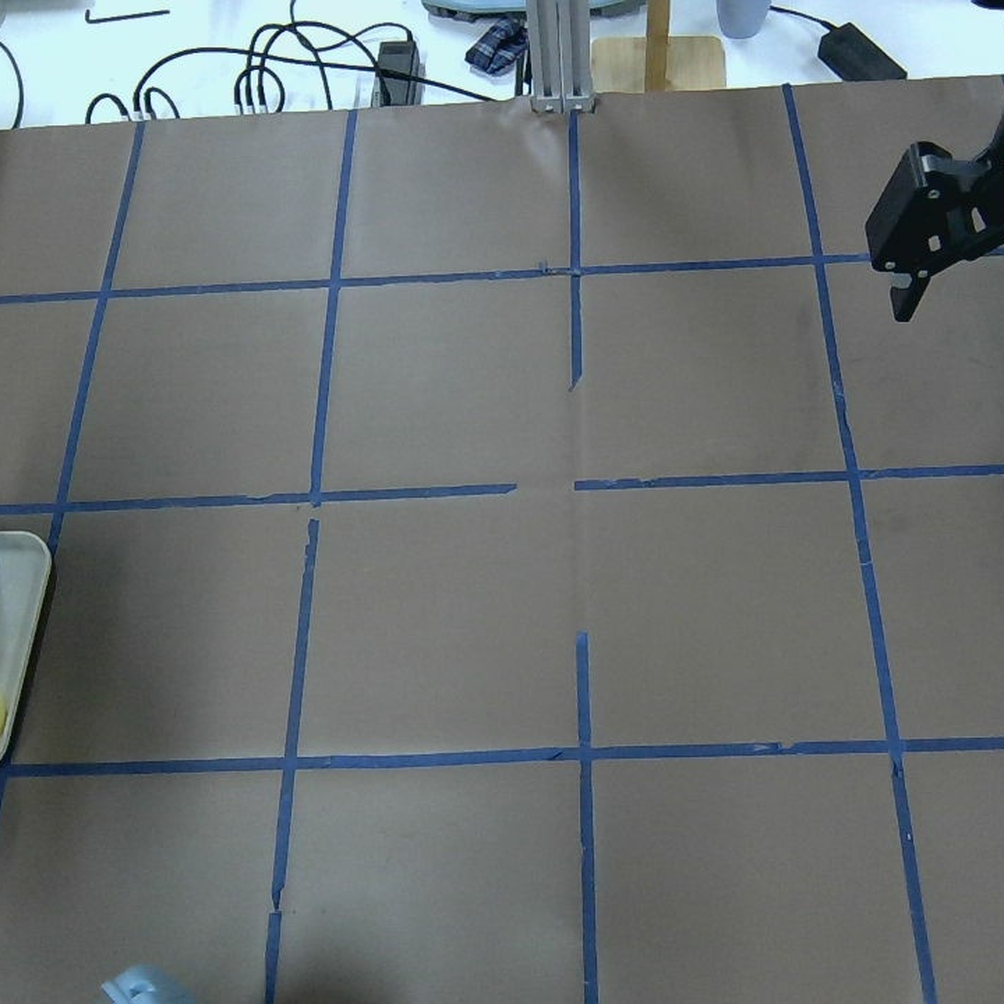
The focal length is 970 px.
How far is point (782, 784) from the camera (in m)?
0.766
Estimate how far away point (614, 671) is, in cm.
80.8
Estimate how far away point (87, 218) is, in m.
1.044
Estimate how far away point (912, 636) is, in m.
0.810
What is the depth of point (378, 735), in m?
0.799
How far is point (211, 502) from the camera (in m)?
0.900
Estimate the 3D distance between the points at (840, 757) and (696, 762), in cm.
11.3
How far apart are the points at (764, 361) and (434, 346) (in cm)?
32.0
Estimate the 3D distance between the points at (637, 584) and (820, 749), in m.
0.199
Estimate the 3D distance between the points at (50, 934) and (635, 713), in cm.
48.2
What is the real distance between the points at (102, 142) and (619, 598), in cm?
78.7
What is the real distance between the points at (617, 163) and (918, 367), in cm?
38.2
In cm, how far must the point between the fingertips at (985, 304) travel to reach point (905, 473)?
36.7
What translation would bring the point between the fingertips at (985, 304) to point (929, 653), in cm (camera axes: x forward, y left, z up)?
28.1, -7.7, -23.1
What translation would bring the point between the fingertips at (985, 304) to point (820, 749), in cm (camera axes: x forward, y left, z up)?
25.2, 2.0, -30.3
